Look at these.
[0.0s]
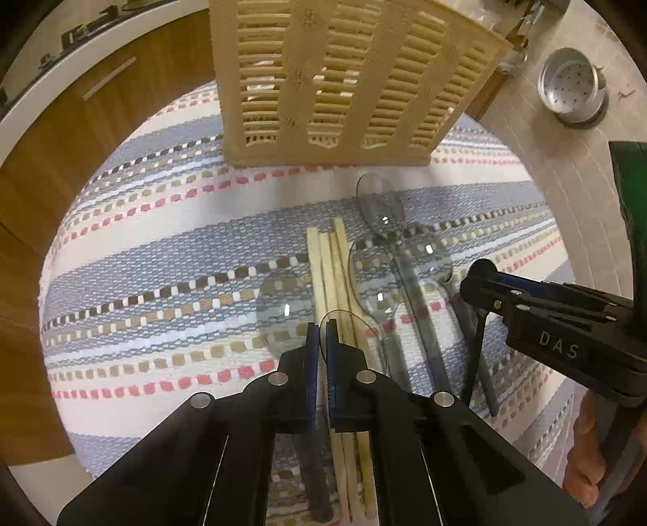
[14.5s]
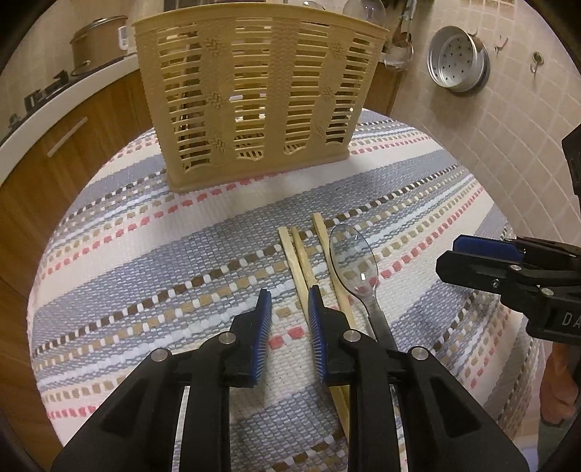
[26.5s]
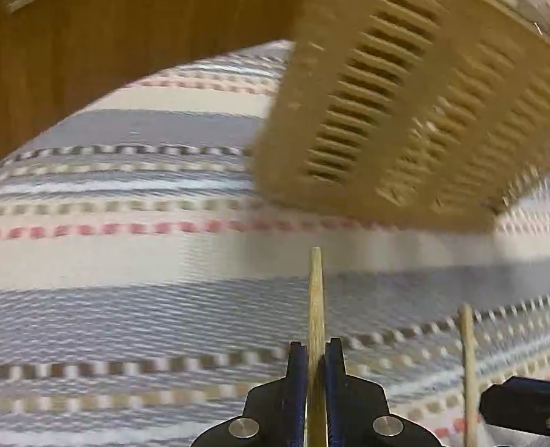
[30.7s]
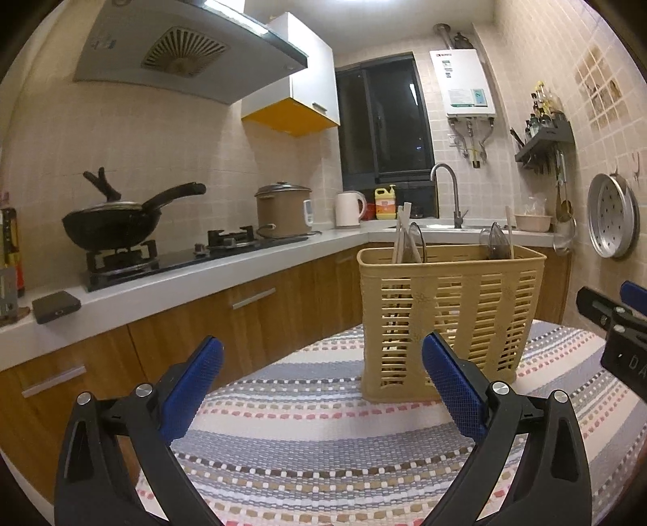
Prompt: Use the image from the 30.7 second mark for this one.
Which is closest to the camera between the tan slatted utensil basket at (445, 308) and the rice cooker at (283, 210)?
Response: The tan slatted utensil basket is nearer the lens.

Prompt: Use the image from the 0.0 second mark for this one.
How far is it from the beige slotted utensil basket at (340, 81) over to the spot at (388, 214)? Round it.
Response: Estimated: 4 in.

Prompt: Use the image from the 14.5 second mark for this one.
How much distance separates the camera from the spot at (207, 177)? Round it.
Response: 7 in.

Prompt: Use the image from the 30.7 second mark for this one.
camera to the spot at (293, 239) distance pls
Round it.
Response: I'd say 34 in.

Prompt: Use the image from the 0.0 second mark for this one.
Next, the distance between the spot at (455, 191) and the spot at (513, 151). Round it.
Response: Approximately 31 in.

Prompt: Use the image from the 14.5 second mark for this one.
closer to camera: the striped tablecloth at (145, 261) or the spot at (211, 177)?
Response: That's the striped tablecloth at (145, 261).

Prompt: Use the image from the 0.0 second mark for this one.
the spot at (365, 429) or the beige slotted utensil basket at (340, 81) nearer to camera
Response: Should be the spot at (365, 429).

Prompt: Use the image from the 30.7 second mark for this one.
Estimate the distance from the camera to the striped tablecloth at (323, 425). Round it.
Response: It's 8 in away.

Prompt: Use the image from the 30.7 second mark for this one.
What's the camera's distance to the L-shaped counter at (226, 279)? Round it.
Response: Somewhere near 19 in.

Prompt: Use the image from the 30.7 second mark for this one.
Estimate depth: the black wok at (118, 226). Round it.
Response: 17 in.

